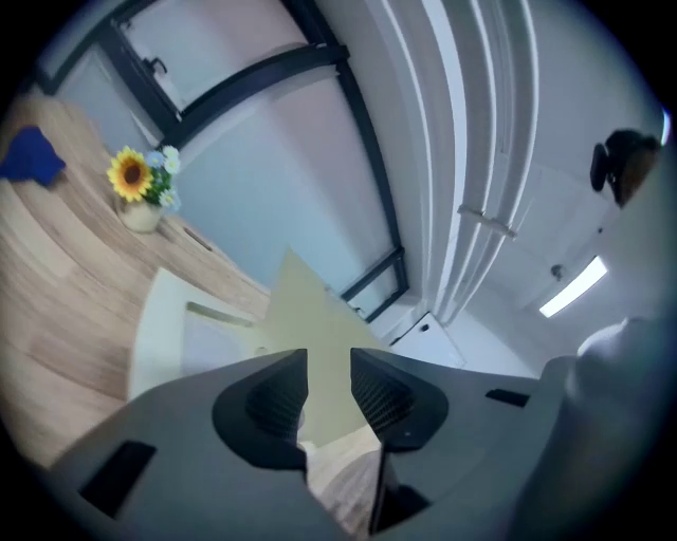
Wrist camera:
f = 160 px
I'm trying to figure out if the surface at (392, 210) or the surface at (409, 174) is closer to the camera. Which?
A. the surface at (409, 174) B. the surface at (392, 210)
A.
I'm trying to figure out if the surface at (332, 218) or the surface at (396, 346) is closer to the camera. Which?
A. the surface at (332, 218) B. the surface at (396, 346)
A.
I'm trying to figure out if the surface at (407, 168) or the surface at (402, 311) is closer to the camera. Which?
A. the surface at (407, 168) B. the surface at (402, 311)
A.
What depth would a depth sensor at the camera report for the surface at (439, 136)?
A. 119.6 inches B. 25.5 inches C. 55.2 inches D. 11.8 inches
B.
